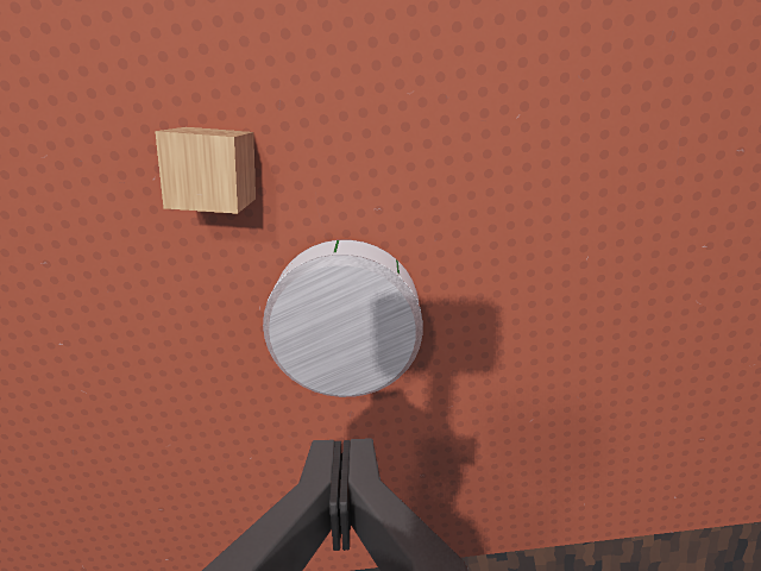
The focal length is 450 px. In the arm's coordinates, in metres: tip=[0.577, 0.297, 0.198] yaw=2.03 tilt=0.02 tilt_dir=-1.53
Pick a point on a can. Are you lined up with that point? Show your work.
Can: pixel (344, 319)
Going straight down, the gripper lands at: (356, 320)
Gap right in the image ~ -0.007 m
Gap up in the image ~ 0.001 m
Image right, in the arm's axes = (cos(yaw), sin(yaw)) = (cos(2.03), sin(2.03)) = (-0.443, 0.896)
Image up, in the arm's axes = (-sin(yaw), cos(yaw)) = (-0.896, -0.443)
Move = gap right * image right + gap up * image up = -0.007 * (-0.443, 0.896) + 0.001 * (-0.896, -0.443) = (0.002, -0.007) m
Target = tip + move = (0.577, 0.297) + (0.002, -0.007) = (0.579, 0.290) m
Length of the move = sqrt(0.002**2 + (-0.007)**2) = 0.007 m
Lined up (within 0.02 m)? 0.007 < 0.02, so yes
